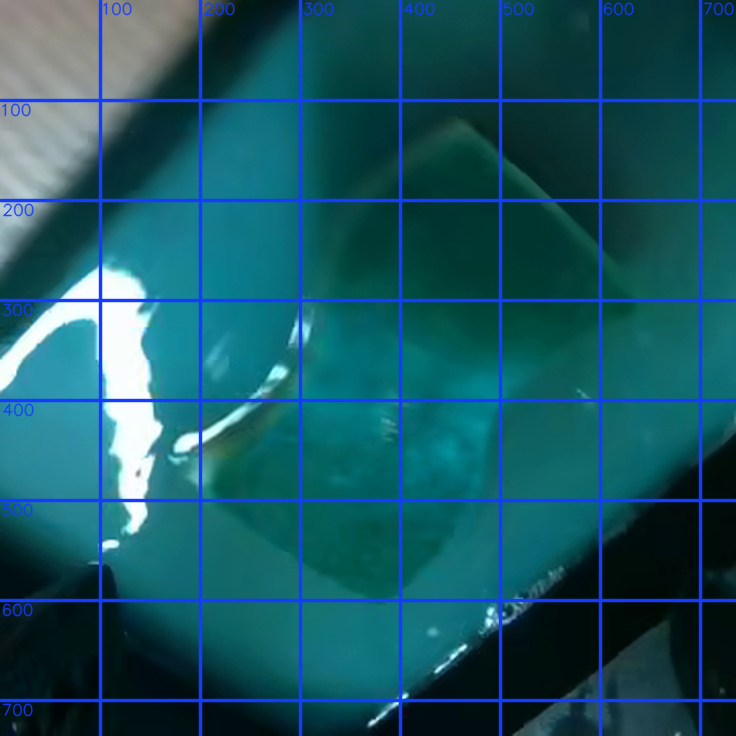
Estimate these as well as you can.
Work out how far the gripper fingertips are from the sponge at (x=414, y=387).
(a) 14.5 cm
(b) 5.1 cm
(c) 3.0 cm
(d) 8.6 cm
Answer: (d) 8.6 cm
